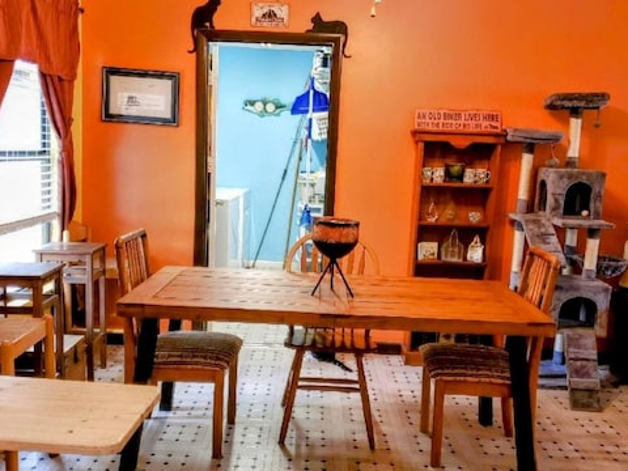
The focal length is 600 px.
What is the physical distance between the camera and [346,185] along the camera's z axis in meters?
3.83

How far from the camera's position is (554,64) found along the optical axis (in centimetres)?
369

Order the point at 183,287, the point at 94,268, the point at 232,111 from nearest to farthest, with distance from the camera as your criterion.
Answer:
the point at 183,287 → the point at 94,268 → the point at 232,111

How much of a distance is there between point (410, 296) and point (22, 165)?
7.16 feet

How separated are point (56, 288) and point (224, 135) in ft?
11.1

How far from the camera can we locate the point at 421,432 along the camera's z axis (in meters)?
2.85

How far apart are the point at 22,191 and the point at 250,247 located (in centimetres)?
318

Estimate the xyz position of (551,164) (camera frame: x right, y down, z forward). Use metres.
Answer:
(1.43, -0.43, 3.62)

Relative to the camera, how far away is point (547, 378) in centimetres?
348

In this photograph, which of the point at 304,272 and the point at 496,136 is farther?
the point at 496,136

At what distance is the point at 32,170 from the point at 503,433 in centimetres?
282

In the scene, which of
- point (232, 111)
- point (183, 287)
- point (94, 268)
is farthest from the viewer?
point (232, 111)

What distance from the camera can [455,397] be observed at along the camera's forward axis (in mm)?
3303

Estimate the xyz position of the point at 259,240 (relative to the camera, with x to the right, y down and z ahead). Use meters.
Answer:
(-0.56, 0.05, 6.23)

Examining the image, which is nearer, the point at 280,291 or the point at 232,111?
the point at 280,291

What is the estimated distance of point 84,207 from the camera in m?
3.82

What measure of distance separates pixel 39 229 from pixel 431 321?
242 cm

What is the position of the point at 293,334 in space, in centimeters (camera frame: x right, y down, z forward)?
(-9, 46, 279)

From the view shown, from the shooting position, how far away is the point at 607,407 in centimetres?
325

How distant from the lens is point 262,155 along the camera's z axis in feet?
19.9

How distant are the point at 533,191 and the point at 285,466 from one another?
90.1 inches

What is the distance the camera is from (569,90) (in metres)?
3.72

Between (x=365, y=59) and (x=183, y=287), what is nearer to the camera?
(x=183, y=287)
